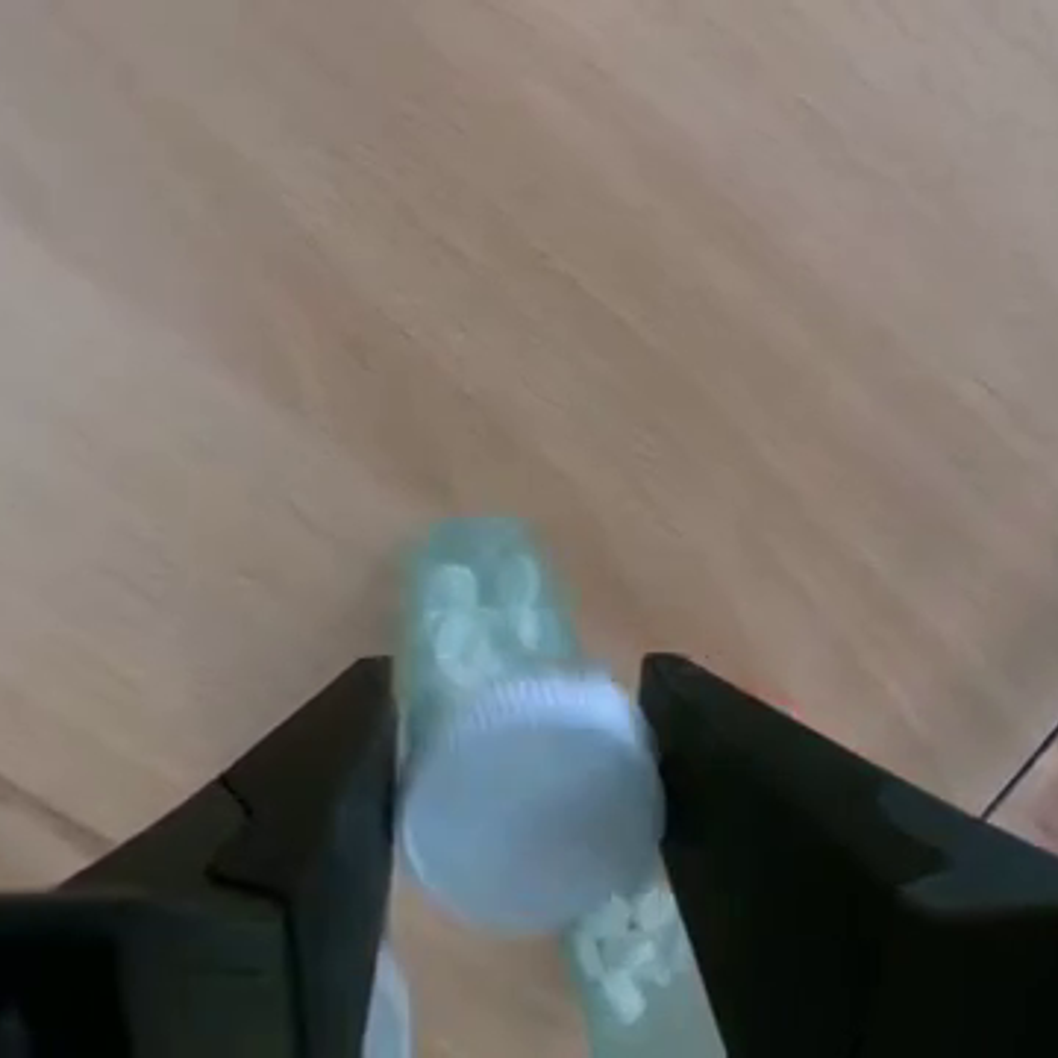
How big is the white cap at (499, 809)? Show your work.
Physical size ≈ 2.4 cm
Endpoints: (397, 824), (659, 787)
Size in the image = sqrt((659 - 397)^2 + (824 - 787)^2) = 265 px
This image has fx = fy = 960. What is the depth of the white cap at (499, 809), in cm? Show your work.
Distance = focal length * physical size / size in the image = 960 * 2.4 / 265 = 8.7 cm
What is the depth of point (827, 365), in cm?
14.4
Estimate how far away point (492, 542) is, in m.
0.139
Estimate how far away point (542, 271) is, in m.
0.140
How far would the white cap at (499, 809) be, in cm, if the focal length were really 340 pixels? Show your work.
Distance = focal length * physical size / size in the image = 340 * 2.4 / 265 = 3.1 cm
